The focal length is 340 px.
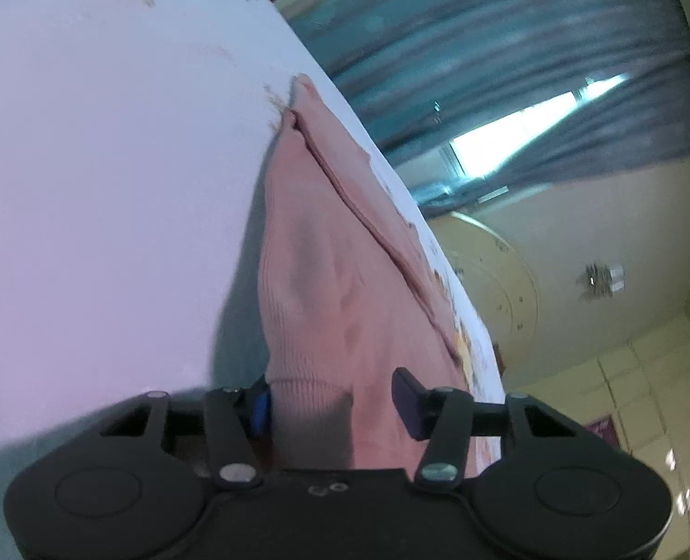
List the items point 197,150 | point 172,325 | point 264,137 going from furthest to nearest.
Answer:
1. point 264,137
2. point 197,150
3. point 172,325

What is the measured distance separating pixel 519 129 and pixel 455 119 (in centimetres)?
37.1

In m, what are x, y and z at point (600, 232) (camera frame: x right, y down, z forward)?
(1.690, -0.334, 1.772)

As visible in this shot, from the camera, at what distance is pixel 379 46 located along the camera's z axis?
121.2 cm

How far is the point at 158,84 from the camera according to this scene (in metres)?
0.172

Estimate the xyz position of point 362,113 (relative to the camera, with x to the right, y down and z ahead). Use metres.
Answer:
(0.082, -0.766, 1.427)

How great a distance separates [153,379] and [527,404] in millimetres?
130

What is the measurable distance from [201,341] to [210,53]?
0.269m

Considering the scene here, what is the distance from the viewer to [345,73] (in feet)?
4.277

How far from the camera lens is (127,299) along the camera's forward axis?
0.114 m

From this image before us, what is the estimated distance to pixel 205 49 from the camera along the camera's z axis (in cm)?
24.1

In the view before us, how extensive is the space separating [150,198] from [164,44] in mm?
157

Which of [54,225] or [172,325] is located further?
[172,325]

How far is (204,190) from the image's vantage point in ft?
0.596

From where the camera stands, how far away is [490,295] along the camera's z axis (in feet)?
6.745

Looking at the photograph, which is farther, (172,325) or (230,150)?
(230,150)

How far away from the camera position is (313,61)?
0.615m

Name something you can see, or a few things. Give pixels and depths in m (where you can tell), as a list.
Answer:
- pale bedsheet (109,190): 0.122 m
- pink ribbed sweater (329,277)
